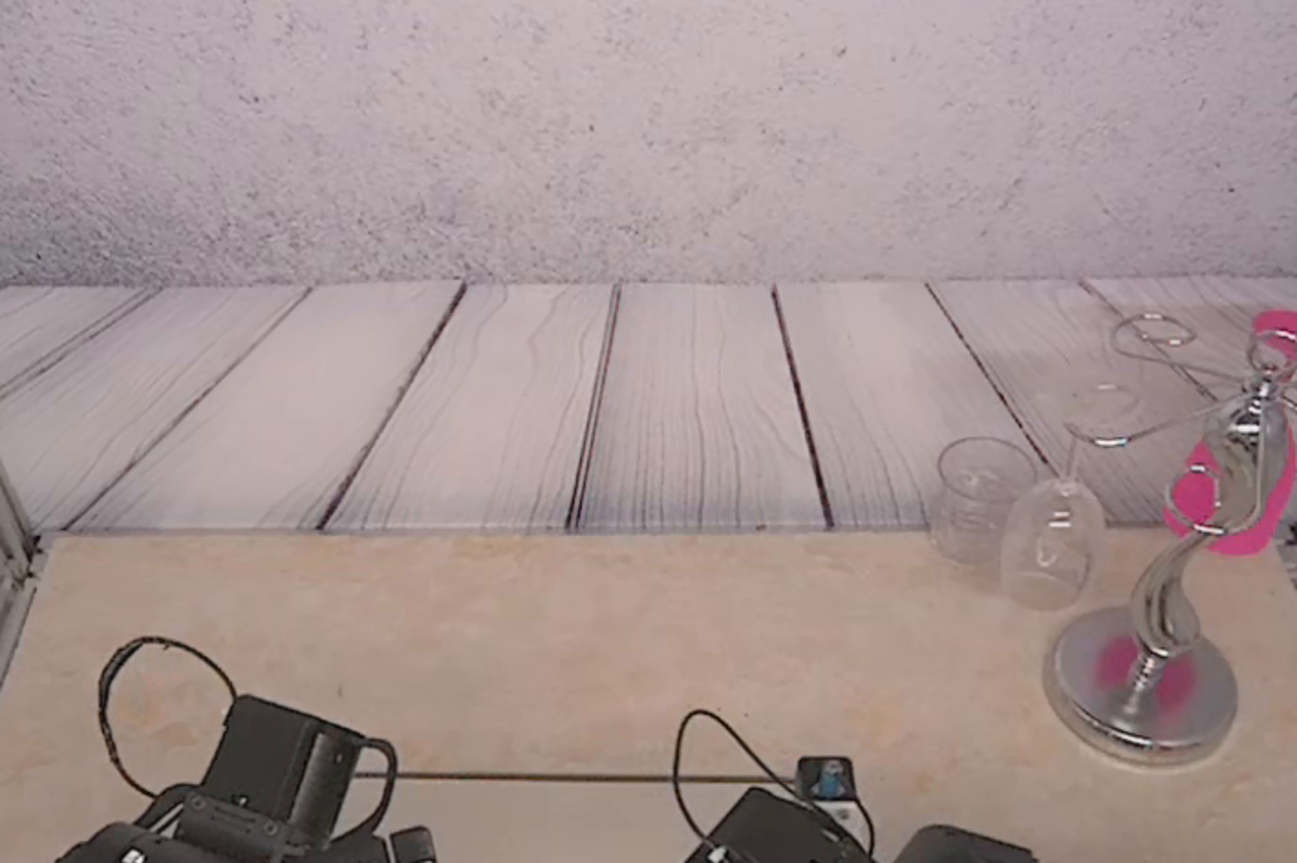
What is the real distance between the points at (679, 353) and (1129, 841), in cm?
51.7
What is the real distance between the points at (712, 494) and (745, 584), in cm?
9.3
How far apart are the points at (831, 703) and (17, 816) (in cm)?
64.1
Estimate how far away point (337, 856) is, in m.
0.73
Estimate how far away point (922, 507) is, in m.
1.25
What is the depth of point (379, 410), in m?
1.18
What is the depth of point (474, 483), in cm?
123.6
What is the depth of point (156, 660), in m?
0.64
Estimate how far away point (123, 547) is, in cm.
125.1
